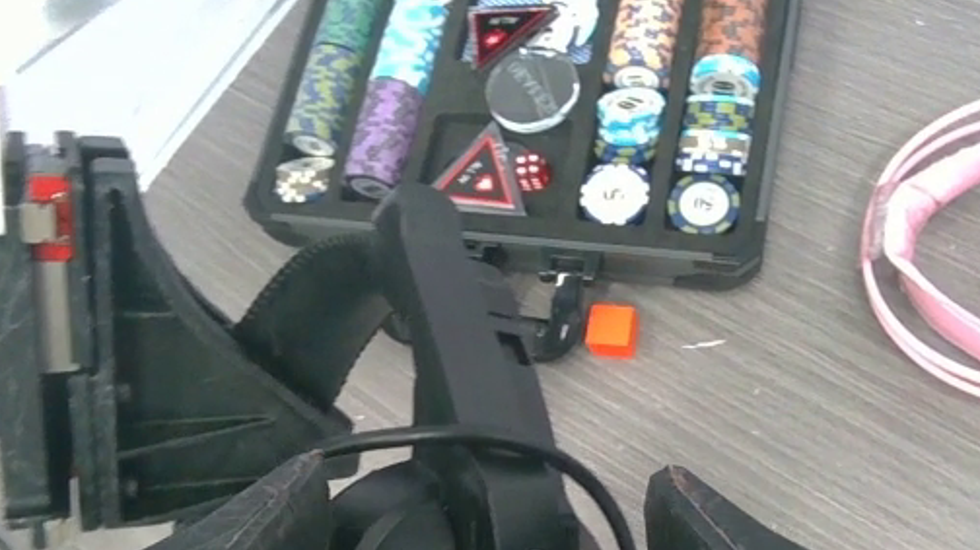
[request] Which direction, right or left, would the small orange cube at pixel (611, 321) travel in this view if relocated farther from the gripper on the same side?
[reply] right
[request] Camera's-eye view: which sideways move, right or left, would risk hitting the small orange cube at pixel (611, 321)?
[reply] right
